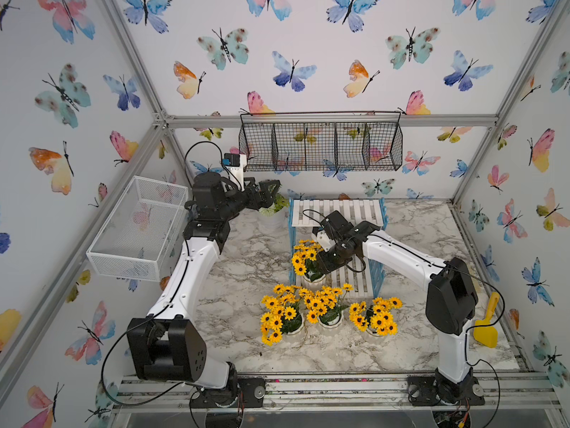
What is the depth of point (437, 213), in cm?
119.7
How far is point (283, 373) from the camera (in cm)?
80.3
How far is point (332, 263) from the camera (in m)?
0.791
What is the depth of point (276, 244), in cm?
108.7
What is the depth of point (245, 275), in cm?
99.4
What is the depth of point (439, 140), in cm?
104.0
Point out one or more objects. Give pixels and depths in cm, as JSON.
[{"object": "aluminium base rail", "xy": [365, 390], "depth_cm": 76.6}]
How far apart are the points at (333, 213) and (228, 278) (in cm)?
50.9
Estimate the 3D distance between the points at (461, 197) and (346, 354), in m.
0.872
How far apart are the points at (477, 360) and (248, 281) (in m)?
0.732
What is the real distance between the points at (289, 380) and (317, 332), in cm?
15.6
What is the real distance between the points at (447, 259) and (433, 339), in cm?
32.6
